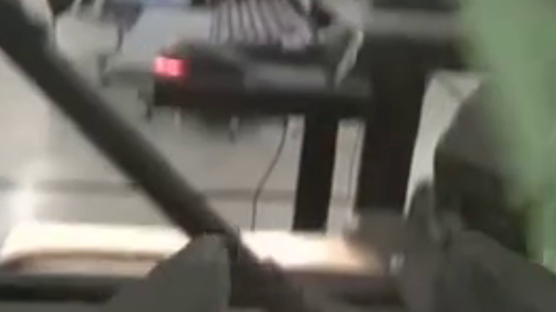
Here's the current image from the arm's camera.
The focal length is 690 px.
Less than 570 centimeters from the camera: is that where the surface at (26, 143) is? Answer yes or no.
yes
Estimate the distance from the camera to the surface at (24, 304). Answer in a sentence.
Relative to the camera, the surface at (24, 304) sits at a depth of 44.9 centimeters.
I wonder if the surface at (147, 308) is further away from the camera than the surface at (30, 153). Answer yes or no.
no
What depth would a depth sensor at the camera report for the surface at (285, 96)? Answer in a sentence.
In this image, the depth of the surface at (285, 96) is roughly 91.7 centimeters.
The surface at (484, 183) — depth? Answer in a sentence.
The picture puts the surface at (484, 183) at a depth of 43.5 centimeters.
